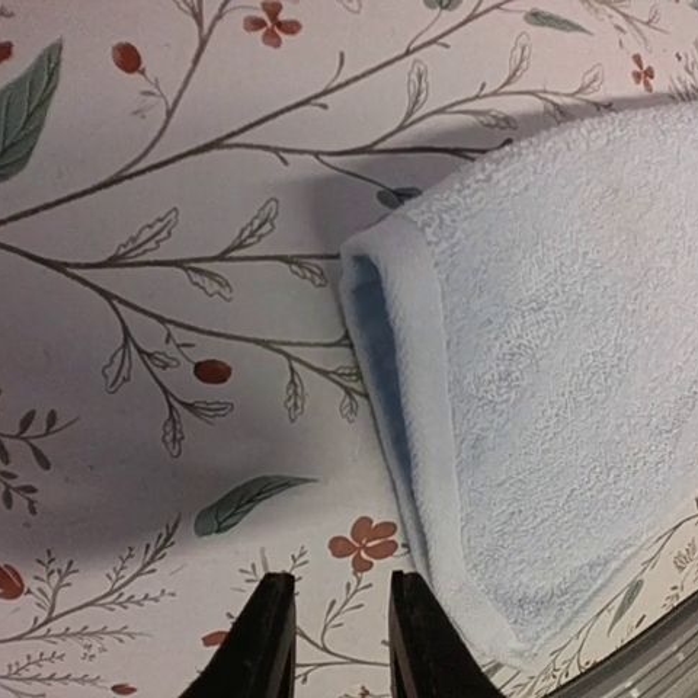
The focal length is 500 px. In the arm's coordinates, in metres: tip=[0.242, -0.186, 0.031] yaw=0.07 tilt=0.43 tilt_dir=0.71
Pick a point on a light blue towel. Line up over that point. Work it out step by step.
Light blue towel: pixel (580, 320)
Spot straight below the gripper: (303, 524)
Offset right in the image ~ 0.083 m
Offset up in the image ~ 0.048 m
Image right, in the arm's axes = (cos(yaw), sin(yaw)) = (cos(0.07), sin(0.07)) = (0.998, 0.070)
Image up, in the arm's axes = (-sin(yaw), cos(yaw)) = (-0.070, 0.998)
Move = offset right * image right + offset up * image up = 0.083 * (0.998, 0.070) + 0.048 * (-0.070, 0.998) = (0.079, 0.054) m
Goal = tip + move = (0.242, -0.186) + (0.079, 0.054) = (0.321, -0.132) m
Length of the move = sqrt(0.079**2 + 0.054**2) = 0.096 m
Lined up to begin with (within 0.02 m)? 0.096 >= 0.02, so no
